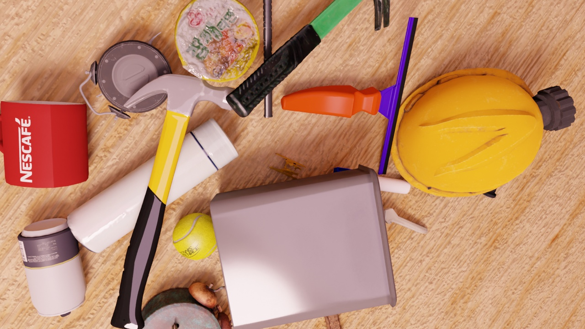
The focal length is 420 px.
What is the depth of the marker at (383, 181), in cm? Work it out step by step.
Opposite edges: (333, 171), (410, 188)
Physical size across the view ≈ 12.9 cm
Size in pixels = sqrt((410 - 333)^2 + (188 - 171)^2) = 79 px
Distance from the camera = focal length * physical size / size in pixels = 420 * 12.9 / 79 = 68.6 cm
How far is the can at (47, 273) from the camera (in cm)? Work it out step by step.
Opposite edges: (44, 219), (65, 315)
Physical size across the view ≈ 12.9 cm
Size in pixels = sqrt((65 - 44)^2 + (315 - 219)^2) = 98 px
Distance from the camera = focal length * physical size / size in pixels = 420 * 12.9 / 98 = 55.3 cm
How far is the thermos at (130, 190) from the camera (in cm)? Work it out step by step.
Opposite edges: (75, 238), (226, 134)
Physical size across the view ≈ 24.8 cm
Size in pixels = sqrt((226 - 75)^2 + (238 - 134)^2) = 183 px
Distance from the camera = focal length * physical size / size in pixels = 420 * 24.8 / 183 = 56.9 cm
